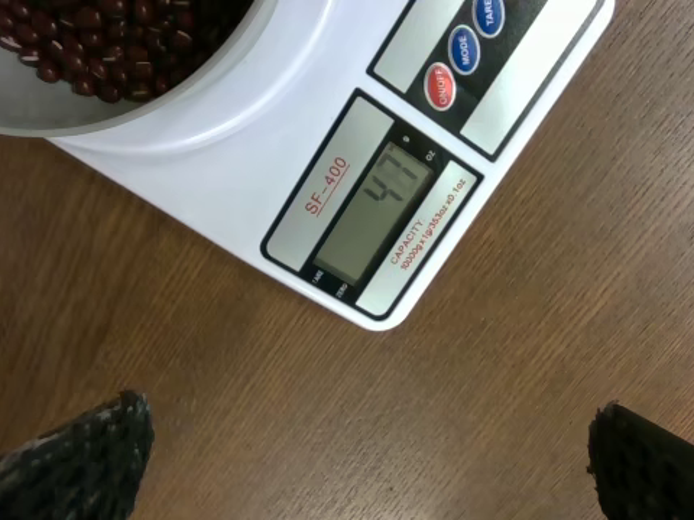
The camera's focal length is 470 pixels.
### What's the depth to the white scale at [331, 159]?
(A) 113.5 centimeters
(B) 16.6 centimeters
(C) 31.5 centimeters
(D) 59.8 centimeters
B

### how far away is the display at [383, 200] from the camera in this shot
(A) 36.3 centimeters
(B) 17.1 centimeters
B

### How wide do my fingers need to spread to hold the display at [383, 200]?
1.8 centimeters

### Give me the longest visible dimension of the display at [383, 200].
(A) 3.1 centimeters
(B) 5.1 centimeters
B

